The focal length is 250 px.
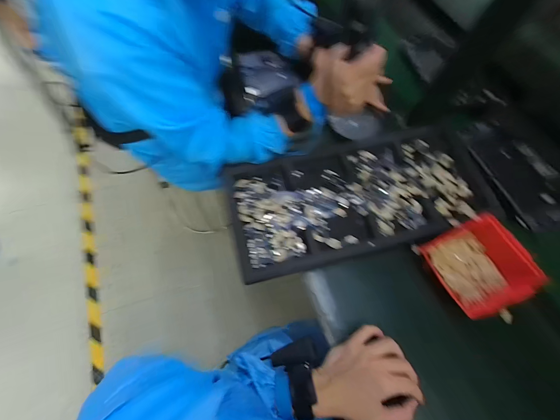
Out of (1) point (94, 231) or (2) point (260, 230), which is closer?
(2) point (260, 230)

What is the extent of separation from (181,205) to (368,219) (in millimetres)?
1001

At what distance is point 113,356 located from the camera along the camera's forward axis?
0.98 metres

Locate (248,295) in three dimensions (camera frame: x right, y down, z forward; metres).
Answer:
(-0.142, 0.389, 1.150)

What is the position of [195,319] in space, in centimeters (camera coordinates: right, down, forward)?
(-38.2, 49.4, 114.6)

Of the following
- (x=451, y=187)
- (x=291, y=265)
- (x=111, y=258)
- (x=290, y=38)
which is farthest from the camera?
(x=111, y=258)

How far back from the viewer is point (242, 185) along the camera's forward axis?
18.96 inches

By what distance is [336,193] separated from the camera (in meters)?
0.49

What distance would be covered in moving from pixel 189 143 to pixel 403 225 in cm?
41.7

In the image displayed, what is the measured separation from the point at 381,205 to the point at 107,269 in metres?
1.10

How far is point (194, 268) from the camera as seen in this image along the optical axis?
1199 mm

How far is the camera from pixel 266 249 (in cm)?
44.0

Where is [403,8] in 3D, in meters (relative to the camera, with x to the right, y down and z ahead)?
(0.352, -0.572, 0.718)

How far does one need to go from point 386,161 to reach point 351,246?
0.20 m

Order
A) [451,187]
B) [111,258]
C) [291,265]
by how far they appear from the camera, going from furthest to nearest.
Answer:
[111,258], [451,187], [291,265]

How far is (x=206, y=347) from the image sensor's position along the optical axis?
111.7 centimetres

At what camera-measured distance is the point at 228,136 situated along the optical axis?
458 millimetres

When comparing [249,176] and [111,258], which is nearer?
[249,176]

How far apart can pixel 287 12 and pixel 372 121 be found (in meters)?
0.28

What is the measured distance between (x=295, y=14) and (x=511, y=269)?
23.19 inches

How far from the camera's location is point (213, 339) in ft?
3.71

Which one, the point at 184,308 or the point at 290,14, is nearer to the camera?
the point at 290,14

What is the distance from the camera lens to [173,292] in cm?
114.9
